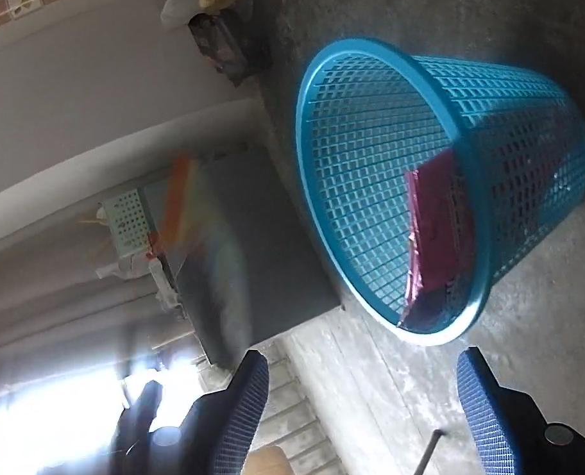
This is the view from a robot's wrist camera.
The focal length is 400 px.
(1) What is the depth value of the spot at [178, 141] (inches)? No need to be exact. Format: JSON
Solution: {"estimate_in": 47}
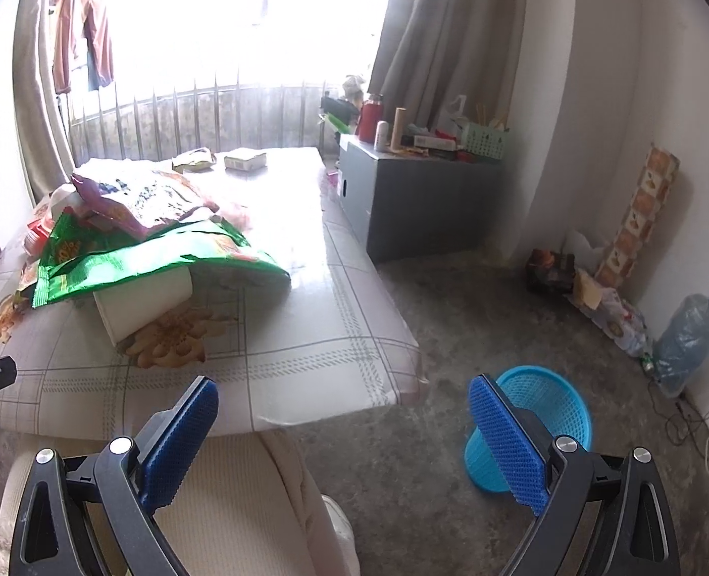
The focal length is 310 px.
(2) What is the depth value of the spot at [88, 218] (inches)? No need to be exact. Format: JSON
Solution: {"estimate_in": 8}
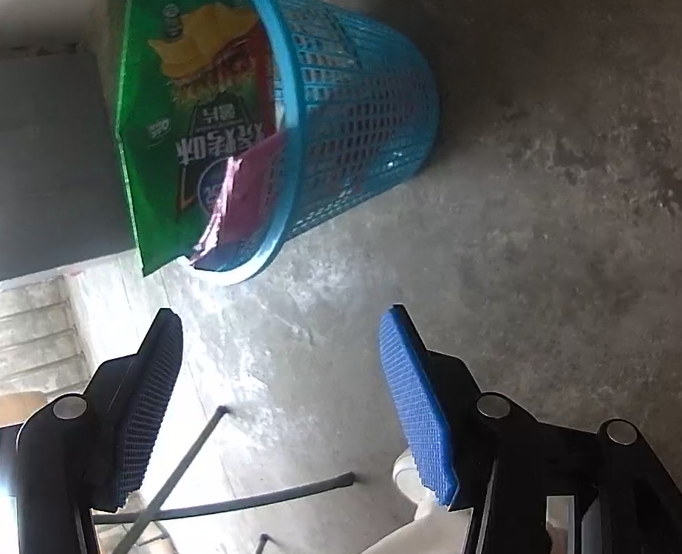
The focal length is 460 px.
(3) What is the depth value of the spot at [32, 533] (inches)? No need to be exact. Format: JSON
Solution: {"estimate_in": 2}
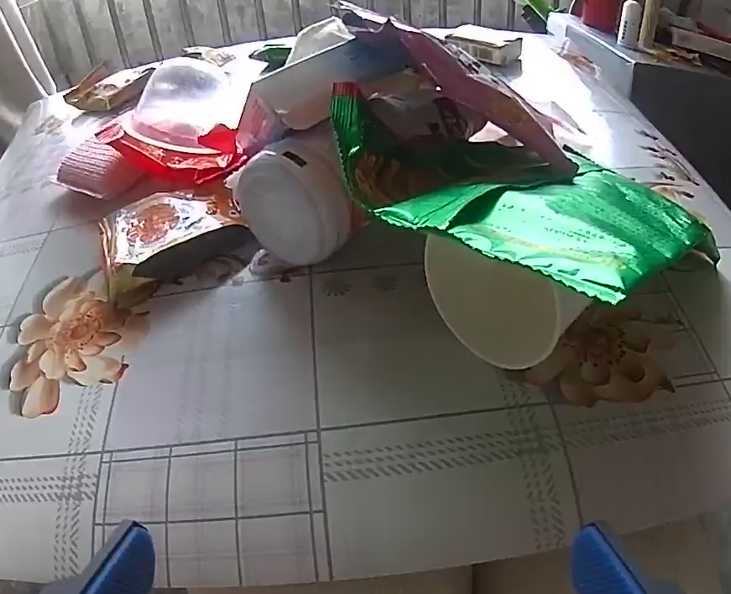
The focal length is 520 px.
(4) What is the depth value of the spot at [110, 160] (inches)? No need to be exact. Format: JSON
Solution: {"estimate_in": 14}
